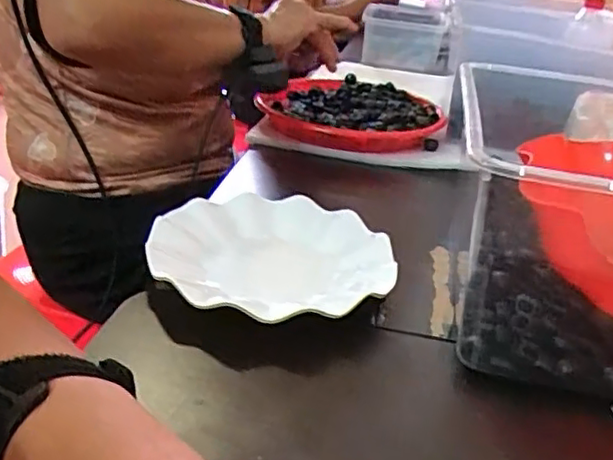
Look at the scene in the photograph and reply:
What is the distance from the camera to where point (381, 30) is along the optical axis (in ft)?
4.554

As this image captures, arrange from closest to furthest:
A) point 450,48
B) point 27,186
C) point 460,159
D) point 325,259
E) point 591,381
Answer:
1. point 591,381
2. point 325,259
3. point 460,159
4. point 27,186
5. point 450,48

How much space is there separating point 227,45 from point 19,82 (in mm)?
285

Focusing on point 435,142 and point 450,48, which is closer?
point 435,142

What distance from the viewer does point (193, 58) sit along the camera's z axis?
2.088 feet

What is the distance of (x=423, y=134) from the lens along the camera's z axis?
75.4 cm

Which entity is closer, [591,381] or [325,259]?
[591,381]

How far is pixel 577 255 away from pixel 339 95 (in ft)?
1.534

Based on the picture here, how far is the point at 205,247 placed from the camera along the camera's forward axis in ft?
1.703

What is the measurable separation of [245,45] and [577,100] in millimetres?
366

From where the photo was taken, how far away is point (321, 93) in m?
0.861

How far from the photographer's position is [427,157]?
74.7 centimetres

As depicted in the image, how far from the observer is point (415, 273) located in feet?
1.740

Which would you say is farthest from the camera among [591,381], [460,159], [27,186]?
[27,186]

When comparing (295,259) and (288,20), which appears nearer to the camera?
(295,259)

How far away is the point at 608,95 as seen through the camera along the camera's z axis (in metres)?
0.695

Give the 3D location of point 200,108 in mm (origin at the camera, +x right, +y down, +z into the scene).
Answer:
(-139, -160, 847)

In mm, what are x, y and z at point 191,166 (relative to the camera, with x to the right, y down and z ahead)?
(-147, -81, 823)

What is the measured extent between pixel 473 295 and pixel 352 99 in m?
0.454

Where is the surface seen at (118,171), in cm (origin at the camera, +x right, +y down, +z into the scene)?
(-23.2, -7.2, 79.4)

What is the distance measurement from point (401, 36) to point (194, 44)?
2.605 ft

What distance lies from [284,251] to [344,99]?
368 millimetres

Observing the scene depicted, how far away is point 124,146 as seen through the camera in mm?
801
